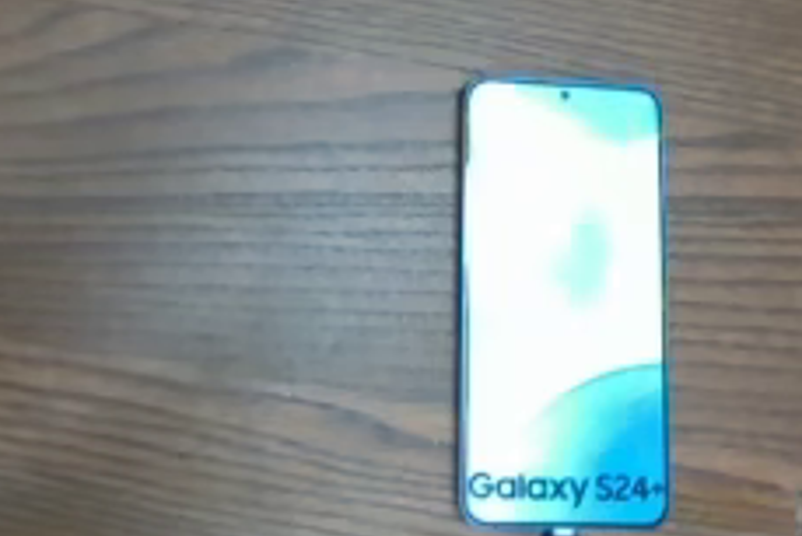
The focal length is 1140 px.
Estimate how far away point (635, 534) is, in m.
0.402
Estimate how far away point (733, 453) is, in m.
0.411
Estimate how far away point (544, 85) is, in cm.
41.6
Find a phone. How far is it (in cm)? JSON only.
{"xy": [565, 404], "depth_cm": 39.8}
